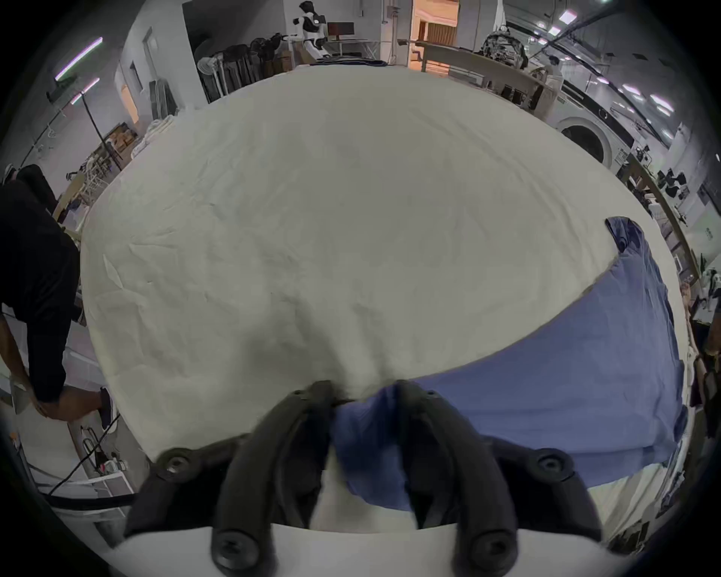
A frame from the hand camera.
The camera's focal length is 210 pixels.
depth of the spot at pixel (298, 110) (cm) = 25.0
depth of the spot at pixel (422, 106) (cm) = 27.1
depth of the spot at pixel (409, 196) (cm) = 17.1
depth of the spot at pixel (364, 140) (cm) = 20.3
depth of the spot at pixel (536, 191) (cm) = 18.9
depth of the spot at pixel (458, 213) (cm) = 16.6
